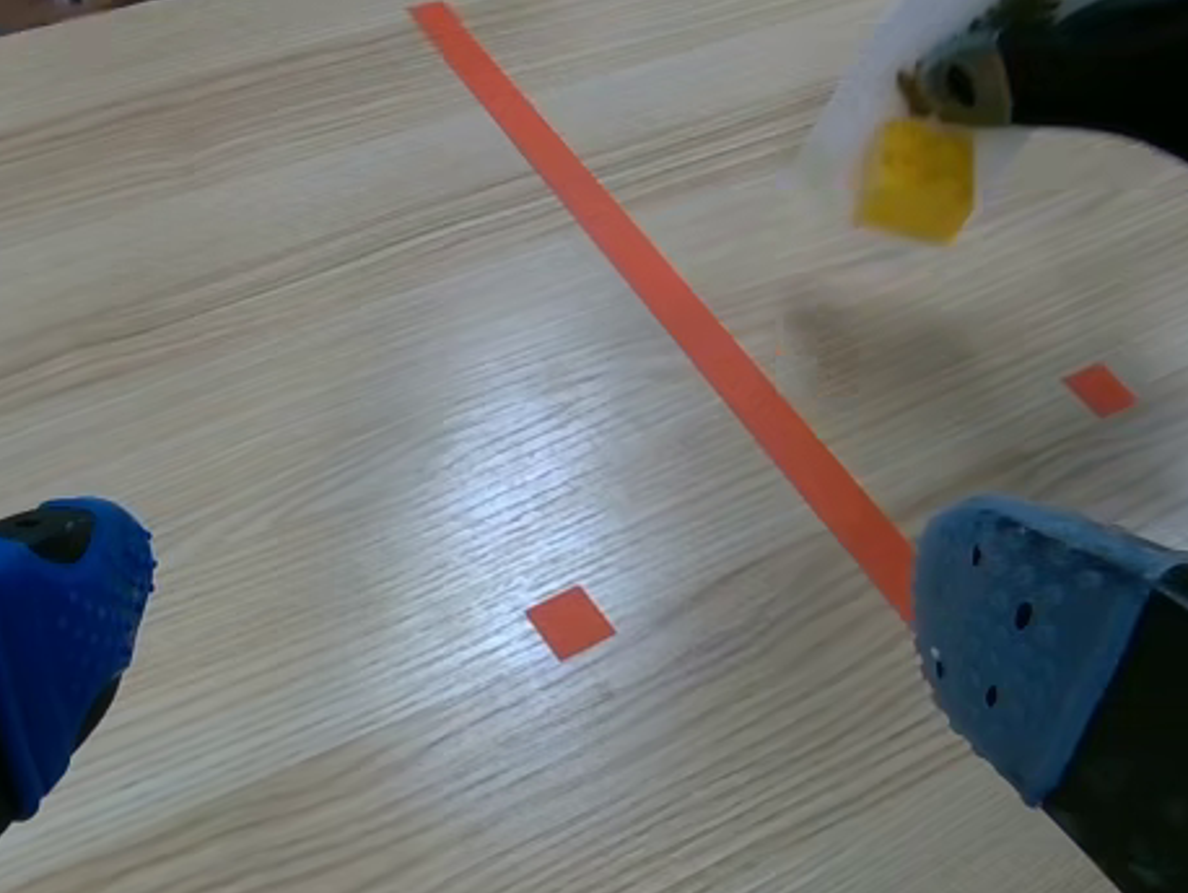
- the yellow block width across (centimeters): 3.5
- the yellow block distance from viewpoint (centimeters): 33.0
